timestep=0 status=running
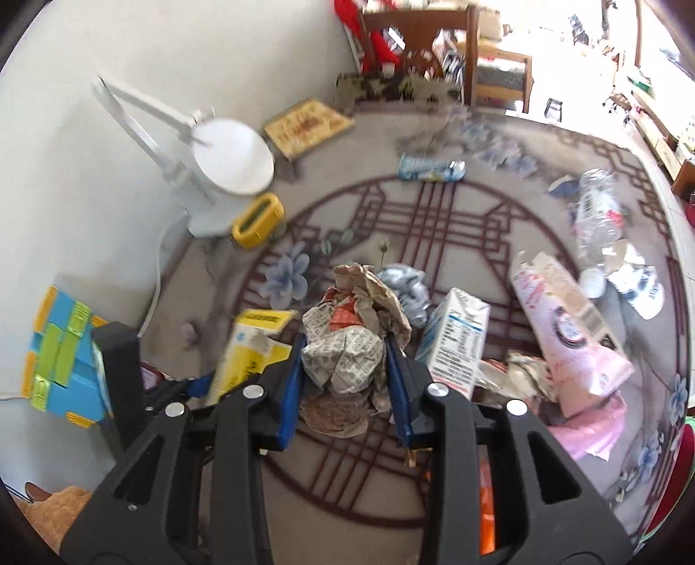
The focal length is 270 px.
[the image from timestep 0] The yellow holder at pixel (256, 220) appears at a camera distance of 36.8 centimeters.
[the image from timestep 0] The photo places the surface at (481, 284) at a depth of 25.8 centimeters.
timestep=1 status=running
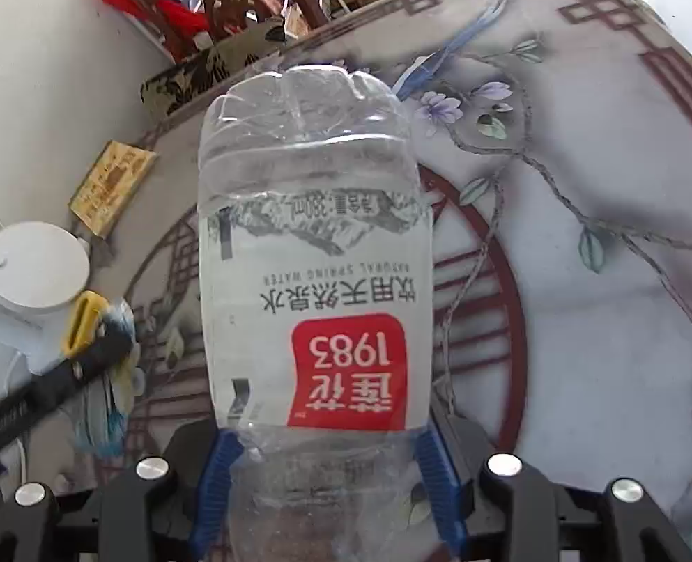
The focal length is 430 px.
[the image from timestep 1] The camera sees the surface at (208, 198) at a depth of 9.5 centimeters.
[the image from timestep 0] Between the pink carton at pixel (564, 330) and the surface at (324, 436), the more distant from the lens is the surface at (324, 436).
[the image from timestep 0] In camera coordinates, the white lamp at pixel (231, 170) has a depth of 37.8 centimeters.
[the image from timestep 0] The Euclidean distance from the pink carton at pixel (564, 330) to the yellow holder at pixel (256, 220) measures 39.5 centimeters.
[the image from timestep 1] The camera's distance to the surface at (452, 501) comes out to 7.5 centimeters.
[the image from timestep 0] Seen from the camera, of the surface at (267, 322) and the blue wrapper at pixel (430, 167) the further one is the blue wrapper at pixel (430, 167).
